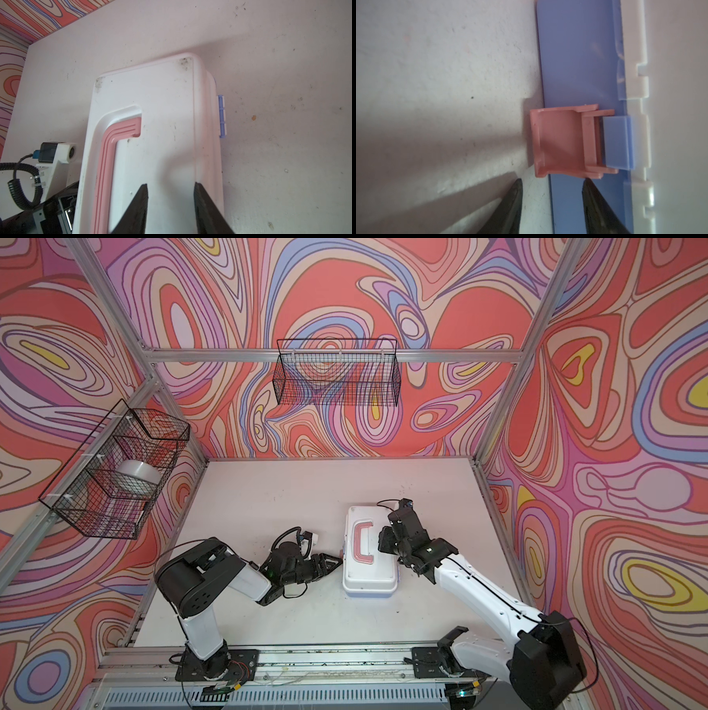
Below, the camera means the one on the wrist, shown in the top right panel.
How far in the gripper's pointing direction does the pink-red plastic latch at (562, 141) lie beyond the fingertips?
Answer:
0.9 in
